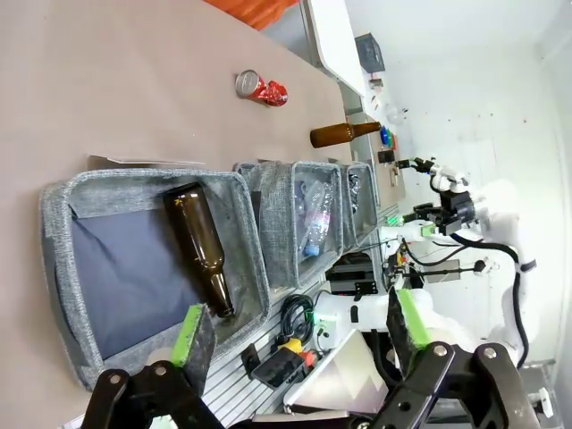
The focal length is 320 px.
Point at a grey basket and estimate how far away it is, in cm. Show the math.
Location: (269, 179)
Edges: (287, 163), (292, 286)
Span in the image = √((292 - 287)² + (286 - 163)²) = 123 px
True span ≈ 20.1 cm
Depth = focal length × true span / span in the image = 320 × 20.1 / 123 = 52.3 cm
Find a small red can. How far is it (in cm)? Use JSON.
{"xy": [251, 87], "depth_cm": 57.0}
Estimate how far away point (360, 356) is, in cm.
123.6
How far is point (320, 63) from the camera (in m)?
1.05
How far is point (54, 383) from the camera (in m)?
0.24
